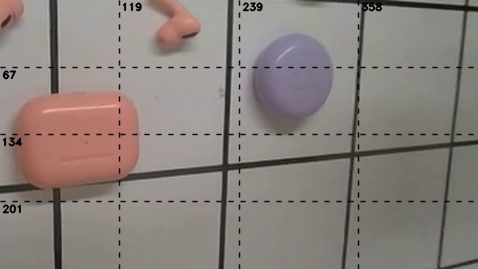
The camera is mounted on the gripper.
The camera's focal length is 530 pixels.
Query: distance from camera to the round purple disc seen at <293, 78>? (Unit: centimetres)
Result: 29.7 centimetres
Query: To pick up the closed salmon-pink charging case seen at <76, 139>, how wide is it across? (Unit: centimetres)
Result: 5.9 centimetres
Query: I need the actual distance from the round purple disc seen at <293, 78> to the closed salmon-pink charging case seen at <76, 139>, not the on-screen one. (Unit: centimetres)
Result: 12.8 centimetres
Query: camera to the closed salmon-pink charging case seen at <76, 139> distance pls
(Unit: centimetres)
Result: 24.7 centimetres
